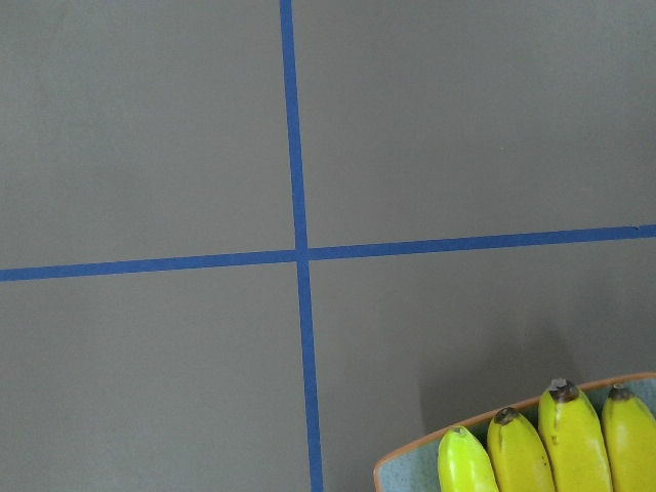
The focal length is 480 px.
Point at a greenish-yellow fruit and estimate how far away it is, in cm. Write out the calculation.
Position in the image: (465, 470)
Opposite edges: (438, 459), (489, 459)
Apparent size = 489 − 438 = 51 px
Real size ≈ 3.2 cm
Depth = focal length × real size ÷ apparent size = 480 × 3.2 ÷ 51 = 30.1 cm
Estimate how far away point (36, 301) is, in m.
0.402
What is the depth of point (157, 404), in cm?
39.4
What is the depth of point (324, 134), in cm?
39.5
